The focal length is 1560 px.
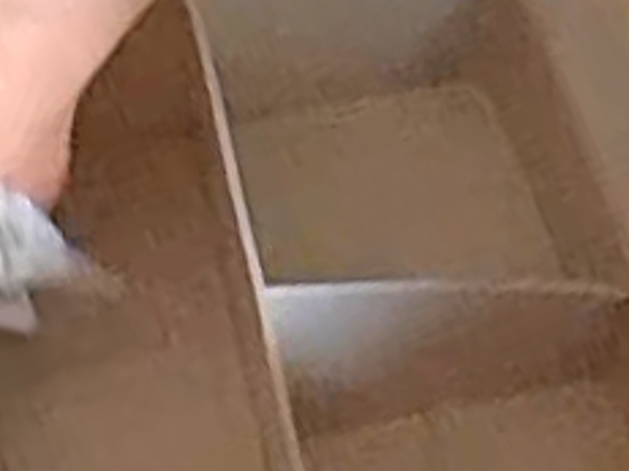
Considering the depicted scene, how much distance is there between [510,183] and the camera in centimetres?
33.1

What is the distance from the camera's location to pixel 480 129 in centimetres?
33.1

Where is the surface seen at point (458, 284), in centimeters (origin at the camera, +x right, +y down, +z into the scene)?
(2.3, 0.8, 25.2)

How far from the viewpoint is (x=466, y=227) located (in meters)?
0.33

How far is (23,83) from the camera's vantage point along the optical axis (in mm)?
209

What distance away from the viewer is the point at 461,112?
330mm

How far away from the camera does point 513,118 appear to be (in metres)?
0.34

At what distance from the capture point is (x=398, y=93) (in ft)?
1.07

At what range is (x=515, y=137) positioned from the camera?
33.4cm

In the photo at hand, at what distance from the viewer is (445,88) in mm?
330

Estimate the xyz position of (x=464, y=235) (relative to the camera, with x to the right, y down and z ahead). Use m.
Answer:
(0.031, 0.000, 0.327)
